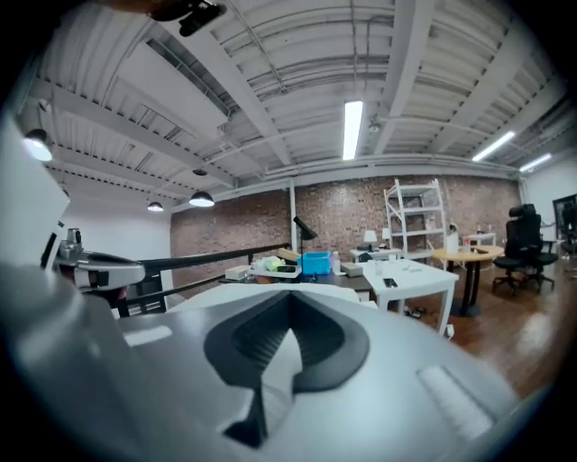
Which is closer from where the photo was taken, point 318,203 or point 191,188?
point 318,203

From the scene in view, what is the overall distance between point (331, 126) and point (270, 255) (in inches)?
121.16

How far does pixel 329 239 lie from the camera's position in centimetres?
294.9

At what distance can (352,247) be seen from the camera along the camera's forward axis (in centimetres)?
277.4

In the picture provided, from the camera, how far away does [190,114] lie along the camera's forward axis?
1.192 m

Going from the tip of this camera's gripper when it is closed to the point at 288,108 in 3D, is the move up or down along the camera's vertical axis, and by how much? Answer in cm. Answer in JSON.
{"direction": "up", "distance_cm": 180.6}

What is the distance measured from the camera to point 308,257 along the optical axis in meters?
1.558

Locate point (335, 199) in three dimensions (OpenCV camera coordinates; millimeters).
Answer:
(1051, -571, 3001)

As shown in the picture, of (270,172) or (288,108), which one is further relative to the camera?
(270,172)

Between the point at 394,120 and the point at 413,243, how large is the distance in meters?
2.478

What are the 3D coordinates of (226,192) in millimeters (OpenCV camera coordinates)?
(-1860, -943, 3728)

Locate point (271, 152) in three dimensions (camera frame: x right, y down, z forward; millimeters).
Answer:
(-401, -1583, 2779)

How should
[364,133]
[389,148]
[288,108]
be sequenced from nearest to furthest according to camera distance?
1. [288,108]
2. [364,133]
3. [389,148]

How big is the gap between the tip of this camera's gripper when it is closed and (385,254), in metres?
2.412

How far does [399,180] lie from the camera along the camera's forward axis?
2.576 meters

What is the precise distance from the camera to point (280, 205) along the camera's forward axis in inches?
134.53

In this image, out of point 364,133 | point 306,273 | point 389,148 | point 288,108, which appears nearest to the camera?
point 306,273

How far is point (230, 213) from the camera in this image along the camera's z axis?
12.738ft

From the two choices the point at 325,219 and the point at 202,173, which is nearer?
the point at 202,173

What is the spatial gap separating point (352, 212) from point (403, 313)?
216.3cm

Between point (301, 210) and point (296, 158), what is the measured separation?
4.172ft

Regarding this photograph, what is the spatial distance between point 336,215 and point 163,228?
665.2 centimetres

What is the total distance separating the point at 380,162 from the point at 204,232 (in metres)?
5.411

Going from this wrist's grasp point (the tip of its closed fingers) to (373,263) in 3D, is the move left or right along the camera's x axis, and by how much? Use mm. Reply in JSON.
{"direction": "right", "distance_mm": 723}

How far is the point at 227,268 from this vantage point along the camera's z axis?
12.215 ft

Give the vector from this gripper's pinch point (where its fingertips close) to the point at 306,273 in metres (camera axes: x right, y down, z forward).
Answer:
(0.160, 0.390, 1.069)

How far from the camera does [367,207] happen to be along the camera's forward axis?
2764 millimetres
